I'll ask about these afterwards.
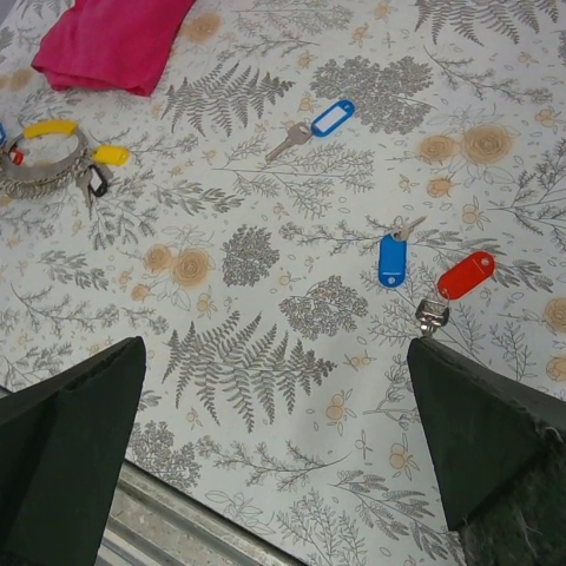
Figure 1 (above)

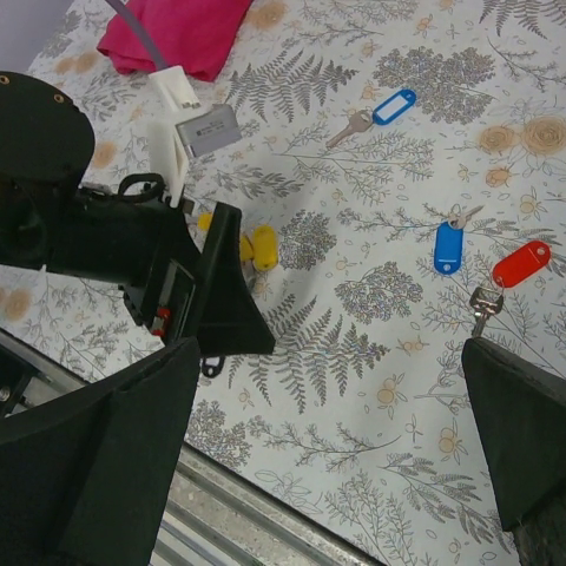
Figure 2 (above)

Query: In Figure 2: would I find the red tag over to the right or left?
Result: right
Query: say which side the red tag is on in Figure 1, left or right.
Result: right
